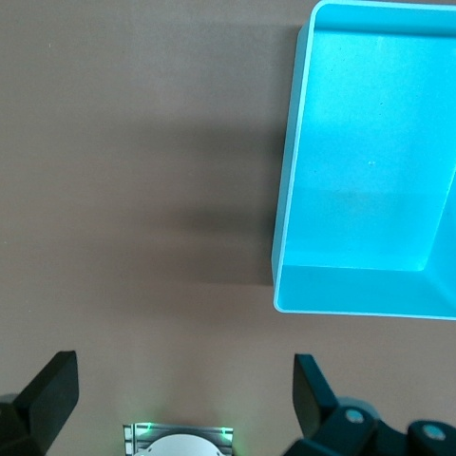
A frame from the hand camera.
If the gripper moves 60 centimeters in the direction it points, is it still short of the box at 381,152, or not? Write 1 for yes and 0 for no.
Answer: 0
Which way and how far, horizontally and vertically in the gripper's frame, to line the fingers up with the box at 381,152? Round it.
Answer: 0.22 meters to the right, 0.12 meters up
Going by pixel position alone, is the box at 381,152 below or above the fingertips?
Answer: above
